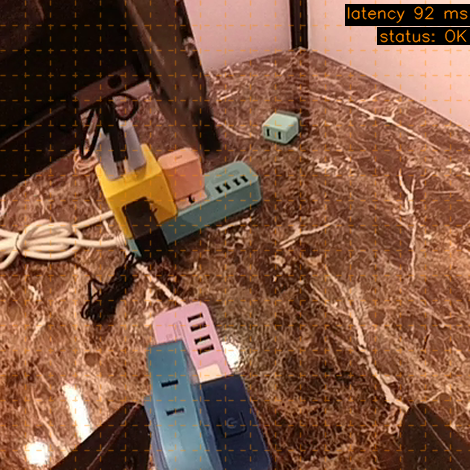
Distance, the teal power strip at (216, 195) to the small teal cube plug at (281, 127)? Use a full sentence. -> The Euclidean distance from the teal power strip at (216, 195) to the small teal cube plug at (281, 127) measures 159 mm.
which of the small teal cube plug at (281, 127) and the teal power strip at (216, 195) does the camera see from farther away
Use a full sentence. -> Of the two, the small teal cube plug at (281, 127) and the teal power strip at (216, 195), the farther is the small teal cube plug.
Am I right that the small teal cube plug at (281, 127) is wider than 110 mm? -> no
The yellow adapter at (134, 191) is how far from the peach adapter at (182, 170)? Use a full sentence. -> The yellow adapter at (134, 191) lies at a distance from the peach adapter at (182, 170) of about 63 mm.
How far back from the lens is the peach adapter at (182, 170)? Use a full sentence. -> From the look of it, the peach adapter at (182, 170) is 383 mm from the camera.
